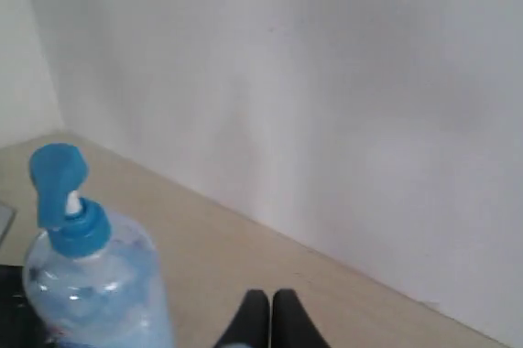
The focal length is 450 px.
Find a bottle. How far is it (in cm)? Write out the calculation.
Position in the image: (93, 288)
Opposite edges: (35, 311), (150, 239)
Size in pixels = sqrt((150 - 35)^2 + (311 - 239)^2) = 136 px
True size: about 8.6 cm
Depth = focal length * true size / size in pixels = 450 * 8.6 / 136 = 28.5 cm
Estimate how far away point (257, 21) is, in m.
0.484
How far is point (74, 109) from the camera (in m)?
0.864
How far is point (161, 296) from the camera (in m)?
0.343
